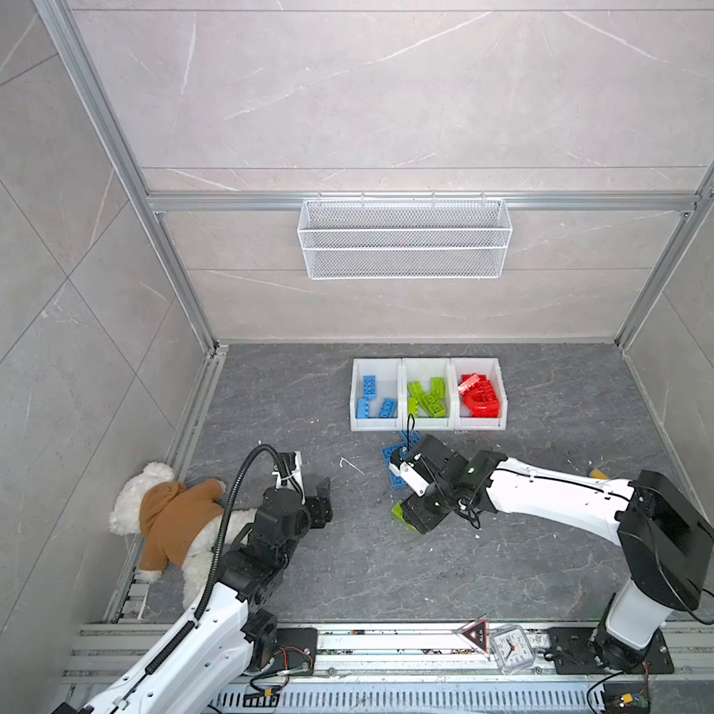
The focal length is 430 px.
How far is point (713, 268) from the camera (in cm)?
94.8
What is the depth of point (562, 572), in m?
0.843
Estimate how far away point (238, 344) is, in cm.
123.4
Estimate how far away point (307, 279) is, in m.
0.958
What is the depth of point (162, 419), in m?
1.042
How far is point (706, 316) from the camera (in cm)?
96.3
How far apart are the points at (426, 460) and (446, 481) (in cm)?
4.4
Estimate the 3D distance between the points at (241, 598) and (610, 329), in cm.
115.6
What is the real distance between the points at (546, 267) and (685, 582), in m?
0.807
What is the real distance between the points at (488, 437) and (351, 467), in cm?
33.1
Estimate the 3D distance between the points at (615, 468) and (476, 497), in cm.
52.9
